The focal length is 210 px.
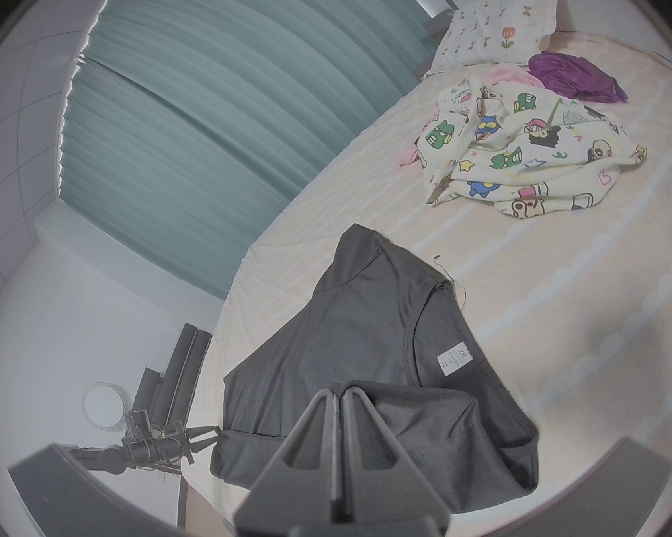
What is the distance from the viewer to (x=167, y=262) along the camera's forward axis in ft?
6.381

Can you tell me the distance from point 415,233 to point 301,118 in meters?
1.362

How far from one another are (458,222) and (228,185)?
1714mm

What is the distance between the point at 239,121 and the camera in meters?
1.175

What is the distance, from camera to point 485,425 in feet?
0.379

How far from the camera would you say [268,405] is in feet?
1.085

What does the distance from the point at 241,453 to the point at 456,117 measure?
70.7cm

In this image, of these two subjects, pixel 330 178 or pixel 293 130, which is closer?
pixel 330 178

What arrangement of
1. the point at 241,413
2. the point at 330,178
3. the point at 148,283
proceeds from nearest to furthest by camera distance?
1. the point at 241,413
2. the point at 330,178
3. the point at 148,283

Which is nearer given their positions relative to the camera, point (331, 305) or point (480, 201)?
point (480, 201)

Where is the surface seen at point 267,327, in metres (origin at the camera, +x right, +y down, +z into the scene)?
(-0.181, 0.156, 0.516)

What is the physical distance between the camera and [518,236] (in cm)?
18.3

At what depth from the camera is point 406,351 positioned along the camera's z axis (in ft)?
0.701

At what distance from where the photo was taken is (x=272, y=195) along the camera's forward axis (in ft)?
5.225

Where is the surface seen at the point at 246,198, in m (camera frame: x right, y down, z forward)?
(-0.733, -0.582, 1.587)

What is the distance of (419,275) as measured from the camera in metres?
0.246

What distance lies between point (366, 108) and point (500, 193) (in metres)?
1.400

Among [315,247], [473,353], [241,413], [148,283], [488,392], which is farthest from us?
[148,283]

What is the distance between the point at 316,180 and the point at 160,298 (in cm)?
220.1

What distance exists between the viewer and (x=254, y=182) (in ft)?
4.913

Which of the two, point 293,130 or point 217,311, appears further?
point 217,311

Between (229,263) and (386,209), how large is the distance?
207.1 centimetres

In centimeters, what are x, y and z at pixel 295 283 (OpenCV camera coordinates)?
(-10.6, 3.8, 53.7)
